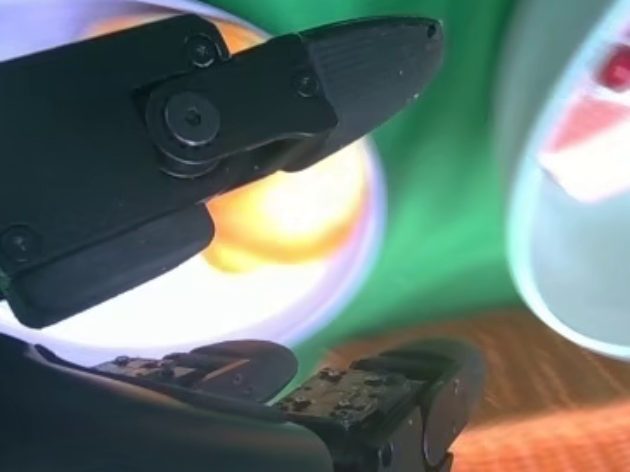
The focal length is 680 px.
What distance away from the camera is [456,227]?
12.28 inches

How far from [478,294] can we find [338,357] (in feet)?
0.273

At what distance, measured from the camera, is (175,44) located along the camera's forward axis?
84 millimetres

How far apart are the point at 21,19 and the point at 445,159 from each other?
0.163 metres

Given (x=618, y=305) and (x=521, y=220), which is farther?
(x=618, y=305)

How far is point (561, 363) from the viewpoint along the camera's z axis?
32.1 cm

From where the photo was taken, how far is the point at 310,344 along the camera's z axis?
36.0cm

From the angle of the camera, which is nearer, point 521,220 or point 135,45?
point 135,45

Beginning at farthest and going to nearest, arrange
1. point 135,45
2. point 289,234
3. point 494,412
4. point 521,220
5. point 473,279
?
point 473,279, point 494,412, point 289,234, point 521,220, point 135,45

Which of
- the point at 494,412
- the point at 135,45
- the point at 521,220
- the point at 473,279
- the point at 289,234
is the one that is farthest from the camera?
the point at 473,279

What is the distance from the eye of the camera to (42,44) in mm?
215

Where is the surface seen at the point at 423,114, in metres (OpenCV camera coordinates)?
(0.042, -0.047, 0.265)

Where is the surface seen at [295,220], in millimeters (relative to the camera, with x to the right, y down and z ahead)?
(-6, -5, 222)

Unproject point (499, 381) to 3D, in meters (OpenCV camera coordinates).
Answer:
(0.088, 0.069, 0.313)

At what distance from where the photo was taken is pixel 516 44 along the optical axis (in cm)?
20.1

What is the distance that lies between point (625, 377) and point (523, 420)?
0.193 ft

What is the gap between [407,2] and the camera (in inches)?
9.17

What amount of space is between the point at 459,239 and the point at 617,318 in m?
0.088

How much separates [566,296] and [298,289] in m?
0.124

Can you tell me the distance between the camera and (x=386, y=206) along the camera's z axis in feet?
0.965

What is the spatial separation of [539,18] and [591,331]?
0.113 meters

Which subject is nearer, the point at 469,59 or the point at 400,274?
the point at 469,59

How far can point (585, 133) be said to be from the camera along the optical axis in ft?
0.743
